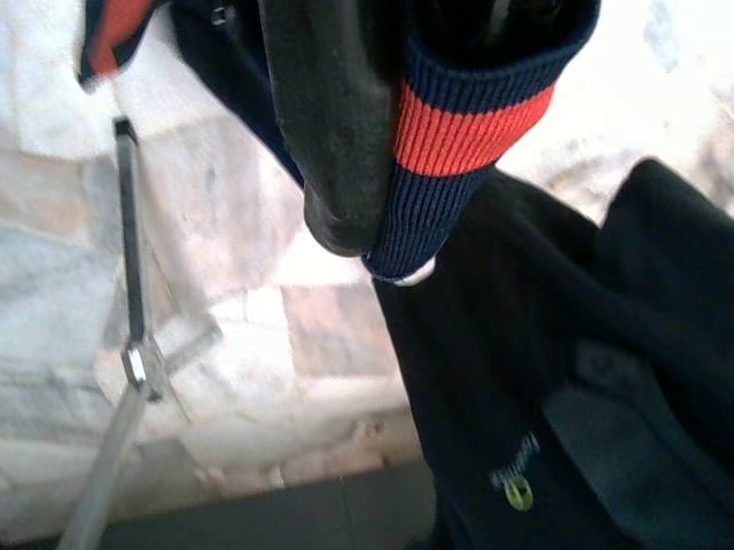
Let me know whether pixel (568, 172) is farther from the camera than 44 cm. Yep.
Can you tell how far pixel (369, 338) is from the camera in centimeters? 100
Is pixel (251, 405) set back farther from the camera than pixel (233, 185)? Yep.
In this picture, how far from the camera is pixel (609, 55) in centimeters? 77
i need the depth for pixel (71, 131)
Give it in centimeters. 67
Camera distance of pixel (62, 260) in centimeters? 77
